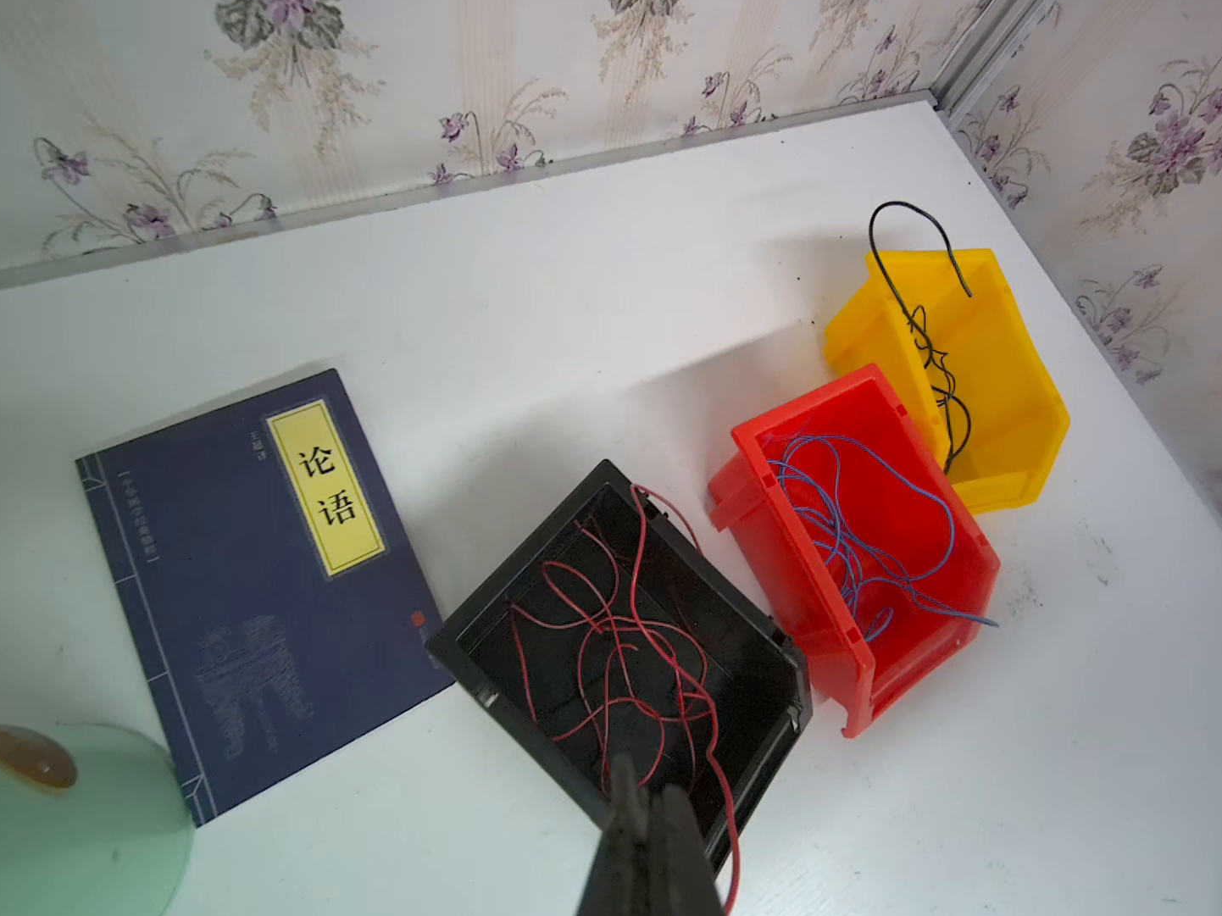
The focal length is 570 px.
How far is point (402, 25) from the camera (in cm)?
34.1
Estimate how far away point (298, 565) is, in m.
0.301
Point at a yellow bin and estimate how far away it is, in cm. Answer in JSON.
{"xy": [1007, 391], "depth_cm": 43.3}
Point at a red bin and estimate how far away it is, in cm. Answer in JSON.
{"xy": [865, 674], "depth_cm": 30.2}
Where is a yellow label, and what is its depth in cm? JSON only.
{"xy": [335, 504], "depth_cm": 31.4}
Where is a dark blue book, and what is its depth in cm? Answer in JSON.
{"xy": [272, 589], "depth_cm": 29.5}
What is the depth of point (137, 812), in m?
0.229
